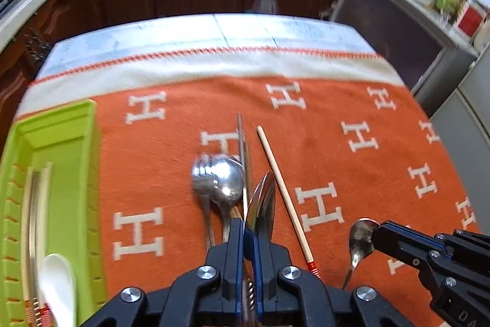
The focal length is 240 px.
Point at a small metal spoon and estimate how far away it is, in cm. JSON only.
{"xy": [360, 236], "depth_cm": 15.9}
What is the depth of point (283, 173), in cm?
24.2
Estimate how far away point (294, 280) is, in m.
0.075
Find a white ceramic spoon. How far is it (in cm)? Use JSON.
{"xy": [57, 282], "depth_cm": 14.8}
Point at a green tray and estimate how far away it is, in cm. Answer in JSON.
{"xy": [63, 135], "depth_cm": 22.1}
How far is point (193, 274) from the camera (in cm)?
7.9
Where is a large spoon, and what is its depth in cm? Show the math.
Pixel: (227, 170)
Edges: (210, 198), (241, 198)
Size in pixels = 241 - 210 = 31 px
Real size ≈ 2.7 cm
Distance from the camera = focal length · real size / size in pixels = 240 · 2.7 / 31 = 20.9 cm
